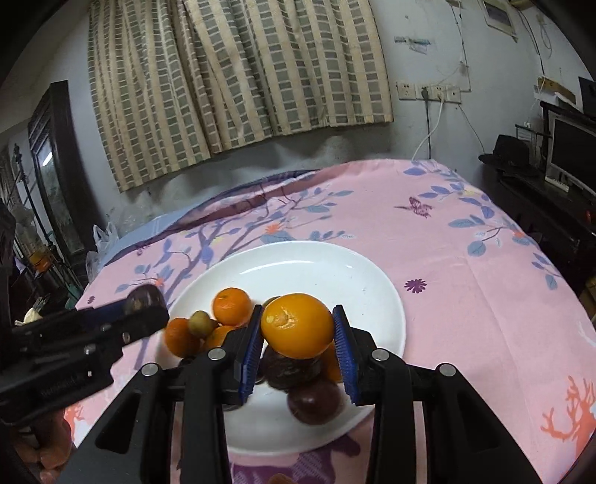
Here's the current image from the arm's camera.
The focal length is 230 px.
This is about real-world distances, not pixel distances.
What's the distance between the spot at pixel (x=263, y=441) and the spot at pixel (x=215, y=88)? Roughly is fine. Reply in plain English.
Approximately 1052 mm.

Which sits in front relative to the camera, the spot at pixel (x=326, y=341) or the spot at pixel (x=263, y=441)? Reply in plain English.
Going with the spot at pixel (x=326, y=341).

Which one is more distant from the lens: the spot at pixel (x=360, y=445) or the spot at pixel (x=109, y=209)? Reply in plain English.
The spot at pixel (x=109, y=209) is the more distant one.

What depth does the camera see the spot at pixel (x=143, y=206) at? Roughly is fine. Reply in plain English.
The camera is 1112 mm from the spot at pixel (x=143, y=206).

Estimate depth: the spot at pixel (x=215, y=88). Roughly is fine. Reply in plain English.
Looks like 713 mm.

